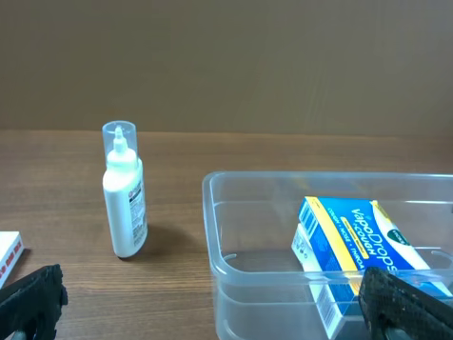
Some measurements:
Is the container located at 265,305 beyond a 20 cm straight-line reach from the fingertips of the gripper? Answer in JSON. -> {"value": false}
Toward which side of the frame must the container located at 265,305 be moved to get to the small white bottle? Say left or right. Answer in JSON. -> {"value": "left"}
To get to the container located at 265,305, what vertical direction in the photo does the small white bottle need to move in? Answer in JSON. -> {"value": "down"}
